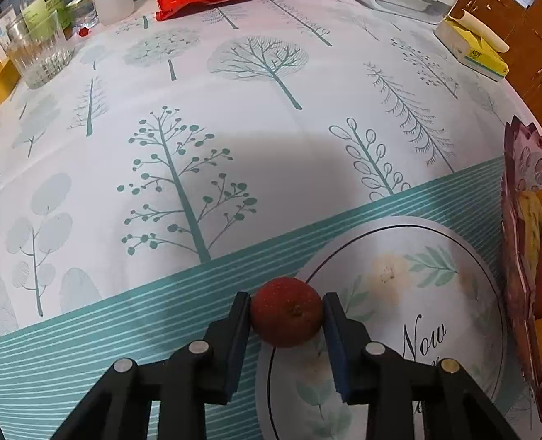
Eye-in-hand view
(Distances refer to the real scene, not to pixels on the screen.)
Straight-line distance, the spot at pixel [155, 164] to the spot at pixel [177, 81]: 89 mm.
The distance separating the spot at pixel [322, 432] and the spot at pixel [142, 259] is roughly 141 mm.
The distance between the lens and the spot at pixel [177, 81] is 186 mm.
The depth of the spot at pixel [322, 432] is 102 mm.
